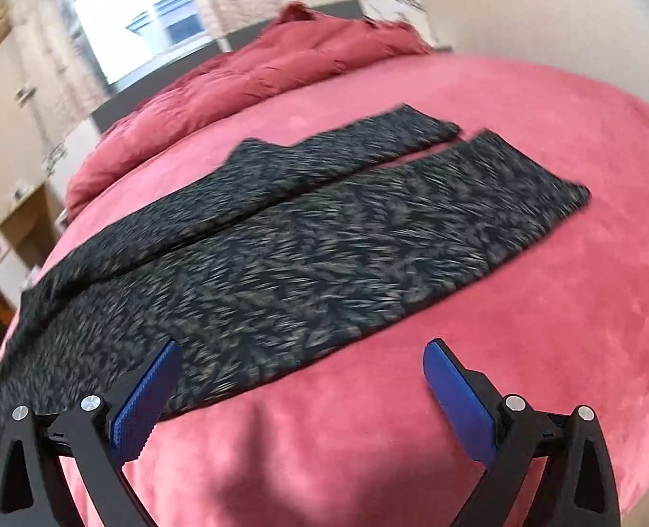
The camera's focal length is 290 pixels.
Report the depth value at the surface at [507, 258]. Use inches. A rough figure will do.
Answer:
The surface at [507, 258] lies at roughly 7 in from the camera.
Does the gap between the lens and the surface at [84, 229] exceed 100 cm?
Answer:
No
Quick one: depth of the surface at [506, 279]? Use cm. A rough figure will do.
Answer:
From the viewpoint of this photo, the surface at [506, 279] is 16 cm away.
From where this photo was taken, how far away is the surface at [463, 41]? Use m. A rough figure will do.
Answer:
The distance between the lens and the surface at [463, 41] is 1.44 m.
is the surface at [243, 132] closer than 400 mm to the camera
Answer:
No
